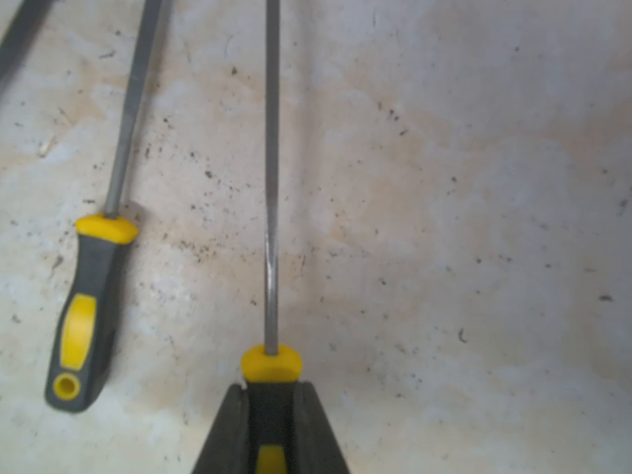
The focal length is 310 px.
The yellow-and-black handle at column 88, row 319 — real length? -> ~2.2 inches.
What's the camera depth reading for the yellow-and-black handle at column 88, row 319? -> ~3.7 inches.
